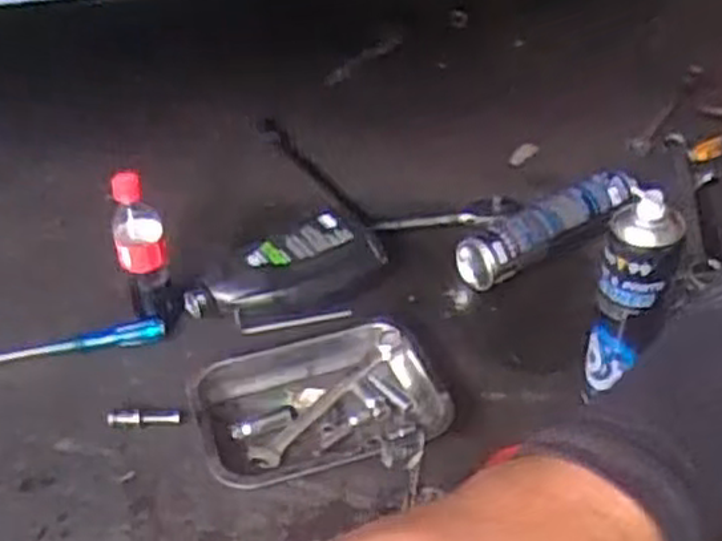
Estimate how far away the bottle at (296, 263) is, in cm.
109.7
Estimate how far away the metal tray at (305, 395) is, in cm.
96.7
